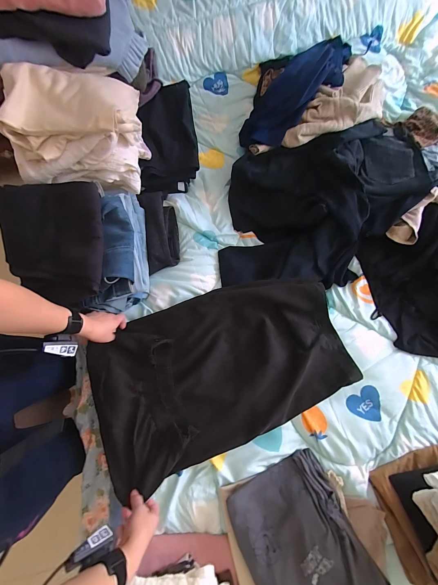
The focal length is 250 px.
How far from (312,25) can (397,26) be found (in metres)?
0.289

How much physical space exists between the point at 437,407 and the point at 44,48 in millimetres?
1248

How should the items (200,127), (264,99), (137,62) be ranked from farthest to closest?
(200,127) → (264,99) → (137,62)

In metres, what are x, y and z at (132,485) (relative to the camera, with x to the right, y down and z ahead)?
(-0.186, 0.416, 0.549)

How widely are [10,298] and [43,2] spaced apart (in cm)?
63.3

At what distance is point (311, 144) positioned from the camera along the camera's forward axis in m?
0.729

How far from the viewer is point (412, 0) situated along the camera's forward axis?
76.5cm

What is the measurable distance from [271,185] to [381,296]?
44.4 centimetres

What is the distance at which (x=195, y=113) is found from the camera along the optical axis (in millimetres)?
828

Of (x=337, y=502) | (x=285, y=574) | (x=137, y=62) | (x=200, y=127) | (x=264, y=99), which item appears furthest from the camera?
(x=200, y=127)

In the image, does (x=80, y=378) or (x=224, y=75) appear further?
(x=224, y=75)

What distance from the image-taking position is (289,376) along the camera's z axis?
64.0cm

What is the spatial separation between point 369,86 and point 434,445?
956 mm

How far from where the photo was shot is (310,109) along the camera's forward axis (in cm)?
70.2

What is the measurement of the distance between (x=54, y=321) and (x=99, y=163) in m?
0.374

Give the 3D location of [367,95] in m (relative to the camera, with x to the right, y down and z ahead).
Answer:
(0.409, -0.543, 0.701)

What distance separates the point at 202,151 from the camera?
0.814 meters

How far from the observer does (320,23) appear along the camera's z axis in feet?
2.502

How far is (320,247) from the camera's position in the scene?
712 mm

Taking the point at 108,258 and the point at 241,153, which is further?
the point at 241,153

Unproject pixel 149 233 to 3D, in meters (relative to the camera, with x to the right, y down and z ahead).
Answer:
(-0.202, -0.170, 0.737)

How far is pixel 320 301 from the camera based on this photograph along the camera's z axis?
68.8 cm
